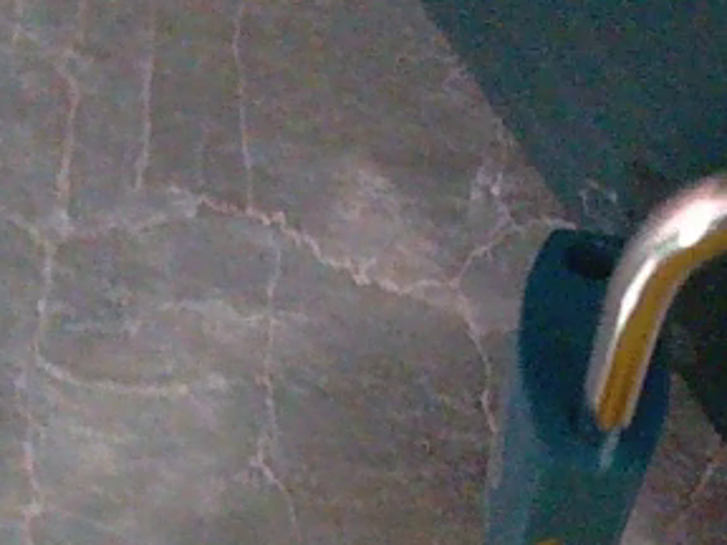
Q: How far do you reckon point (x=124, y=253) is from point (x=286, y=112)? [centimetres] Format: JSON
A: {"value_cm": 2.2}
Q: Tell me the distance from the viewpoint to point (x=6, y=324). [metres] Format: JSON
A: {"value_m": 0.104}
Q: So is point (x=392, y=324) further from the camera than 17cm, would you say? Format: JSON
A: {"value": false}
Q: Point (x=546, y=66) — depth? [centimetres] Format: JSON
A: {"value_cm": 8.4}
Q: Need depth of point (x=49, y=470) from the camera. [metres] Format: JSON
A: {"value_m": 0.102}
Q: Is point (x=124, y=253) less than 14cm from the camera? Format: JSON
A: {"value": true}
